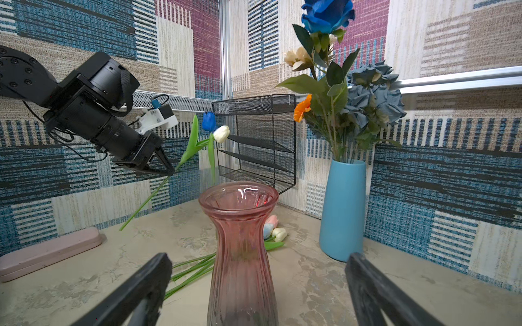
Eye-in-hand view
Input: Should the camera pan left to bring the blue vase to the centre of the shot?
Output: no
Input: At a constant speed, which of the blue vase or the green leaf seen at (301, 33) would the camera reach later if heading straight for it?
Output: the blue vase
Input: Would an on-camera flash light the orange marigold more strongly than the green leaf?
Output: no
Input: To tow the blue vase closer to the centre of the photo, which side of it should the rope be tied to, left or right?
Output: left
